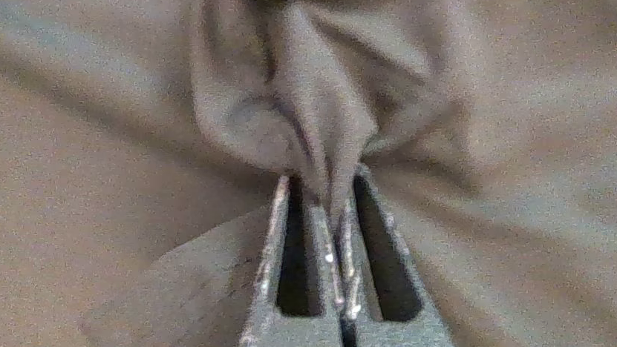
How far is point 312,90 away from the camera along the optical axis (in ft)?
0.440

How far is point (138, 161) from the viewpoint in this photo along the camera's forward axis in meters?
0.145

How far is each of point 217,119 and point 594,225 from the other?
0.120 m

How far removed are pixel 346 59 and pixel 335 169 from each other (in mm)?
39

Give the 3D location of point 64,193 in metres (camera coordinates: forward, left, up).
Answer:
(0.141, 0.074, -0.006)

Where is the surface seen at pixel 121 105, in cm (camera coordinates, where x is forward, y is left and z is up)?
(14.4, 5.8, 2.1)

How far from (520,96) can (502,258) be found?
51mm

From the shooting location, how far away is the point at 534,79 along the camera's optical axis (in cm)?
15.3

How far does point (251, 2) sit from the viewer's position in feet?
0.462

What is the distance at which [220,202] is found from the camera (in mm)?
145

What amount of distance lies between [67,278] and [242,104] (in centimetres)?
7.4

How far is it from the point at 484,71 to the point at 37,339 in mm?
157

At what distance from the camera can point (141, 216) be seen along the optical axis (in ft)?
0.470

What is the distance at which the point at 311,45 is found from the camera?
0.452ft

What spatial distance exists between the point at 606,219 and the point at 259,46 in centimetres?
12.0

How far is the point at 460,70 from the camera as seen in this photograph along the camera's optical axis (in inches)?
5.71

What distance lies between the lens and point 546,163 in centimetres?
15.3

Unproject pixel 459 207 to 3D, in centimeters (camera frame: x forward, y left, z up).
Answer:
(15.0, -4.6, -1.0)
